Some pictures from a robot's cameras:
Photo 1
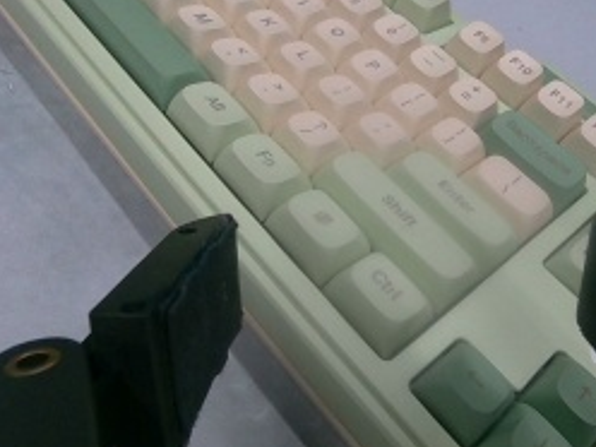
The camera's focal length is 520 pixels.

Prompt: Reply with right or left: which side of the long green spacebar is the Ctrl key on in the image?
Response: Right.

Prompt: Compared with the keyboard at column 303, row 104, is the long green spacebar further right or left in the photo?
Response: Left.

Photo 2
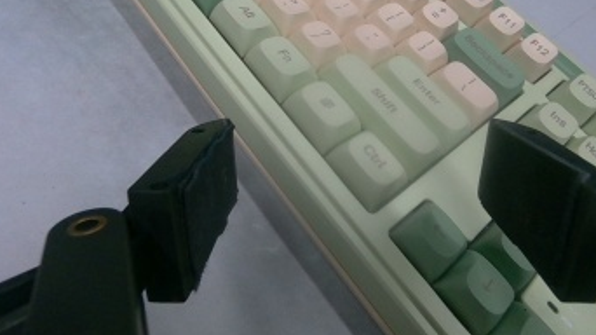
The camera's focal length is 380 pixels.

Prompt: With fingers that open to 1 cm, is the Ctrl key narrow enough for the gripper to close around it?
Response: No.

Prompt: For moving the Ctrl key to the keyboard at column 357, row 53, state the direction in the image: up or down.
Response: Up.

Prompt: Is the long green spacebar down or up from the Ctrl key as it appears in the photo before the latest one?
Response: Up.

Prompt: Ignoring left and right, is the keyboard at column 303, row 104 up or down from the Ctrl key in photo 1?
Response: Up.

